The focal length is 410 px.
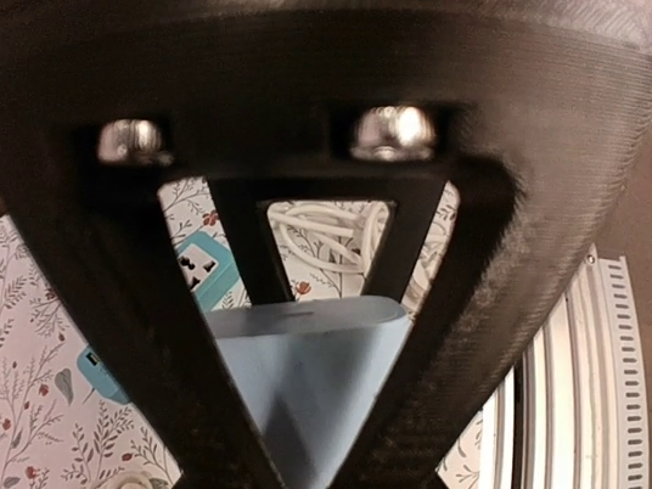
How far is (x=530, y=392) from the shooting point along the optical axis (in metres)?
0.308

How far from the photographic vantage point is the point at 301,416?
0.211ft

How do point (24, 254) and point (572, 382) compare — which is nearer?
point (572, 382)

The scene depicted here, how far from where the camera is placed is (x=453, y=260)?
45 mm

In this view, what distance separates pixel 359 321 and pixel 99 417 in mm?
322

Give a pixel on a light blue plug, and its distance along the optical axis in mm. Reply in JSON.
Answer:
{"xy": [313, 384], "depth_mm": 65}

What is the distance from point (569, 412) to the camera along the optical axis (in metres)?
0.292

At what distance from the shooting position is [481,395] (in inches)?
1.62

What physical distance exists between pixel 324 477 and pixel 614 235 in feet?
1.478

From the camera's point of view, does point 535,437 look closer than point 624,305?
Yes

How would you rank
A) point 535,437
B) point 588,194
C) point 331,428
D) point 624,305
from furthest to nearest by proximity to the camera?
point 624,305 → point 535,437 → point 331,428 → point 588,194

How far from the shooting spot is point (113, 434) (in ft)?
0.928

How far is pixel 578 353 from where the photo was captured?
1.043 feet

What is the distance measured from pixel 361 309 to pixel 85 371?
296 millimetres

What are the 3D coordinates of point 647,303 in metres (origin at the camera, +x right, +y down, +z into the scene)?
(0.335, 0.058, 0.339)

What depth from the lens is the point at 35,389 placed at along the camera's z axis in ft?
0.973

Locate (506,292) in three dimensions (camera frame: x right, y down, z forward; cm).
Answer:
(1.8, 0.5, 3.8)

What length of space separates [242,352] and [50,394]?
0.347m
